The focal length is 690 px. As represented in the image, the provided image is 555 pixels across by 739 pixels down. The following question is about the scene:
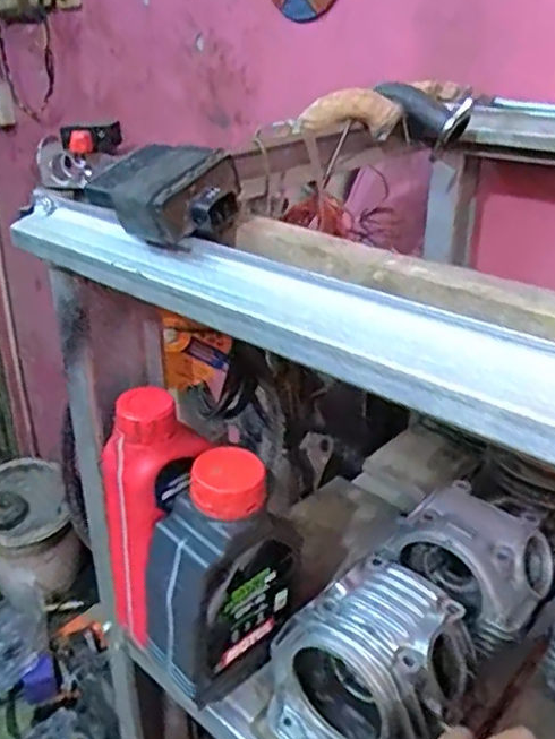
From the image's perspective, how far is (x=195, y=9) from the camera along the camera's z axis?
1.06 metres

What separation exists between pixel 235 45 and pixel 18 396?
1.31 meters

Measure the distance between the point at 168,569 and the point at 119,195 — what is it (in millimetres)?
276

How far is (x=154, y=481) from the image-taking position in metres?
0.51

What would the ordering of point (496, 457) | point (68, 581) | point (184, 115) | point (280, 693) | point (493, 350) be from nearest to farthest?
point (493, 350) → point (280, 693) → point (496, 457) → point (184, 115) → point (68, 581)

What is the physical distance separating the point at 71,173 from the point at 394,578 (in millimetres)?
381

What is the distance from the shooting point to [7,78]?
1.32 meters

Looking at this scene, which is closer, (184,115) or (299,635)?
(299,635)

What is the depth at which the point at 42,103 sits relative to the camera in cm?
135.8

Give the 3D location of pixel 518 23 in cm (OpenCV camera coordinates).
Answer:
(27.4, -39.7, 79.2)

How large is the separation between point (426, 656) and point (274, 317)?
29.0cm

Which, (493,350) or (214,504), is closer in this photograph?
(493,350)

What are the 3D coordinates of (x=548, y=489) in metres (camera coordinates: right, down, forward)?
(0.248, 0.110, 0.660)

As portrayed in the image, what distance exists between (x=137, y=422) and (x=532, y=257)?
617 mm

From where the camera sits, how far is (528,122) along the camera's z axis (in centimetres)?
71.5

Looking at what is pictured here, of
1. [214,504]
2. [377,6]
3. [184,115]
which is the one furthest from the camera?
[184,115]

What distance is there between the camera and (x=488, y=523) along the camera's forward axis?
602mm

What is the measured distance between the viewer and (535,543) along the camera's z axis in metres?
0.61

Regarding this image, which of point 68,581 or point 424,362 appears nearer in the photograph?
point 424,362

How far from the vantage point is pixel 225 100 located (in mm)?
1096

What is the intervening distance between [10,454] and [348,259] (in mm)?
1947

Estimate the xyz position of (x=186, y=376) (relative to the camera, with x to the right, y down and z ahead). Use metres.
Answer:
(-0.080, 0.006, 0.598)

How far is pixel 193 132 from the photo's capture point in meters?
1.17
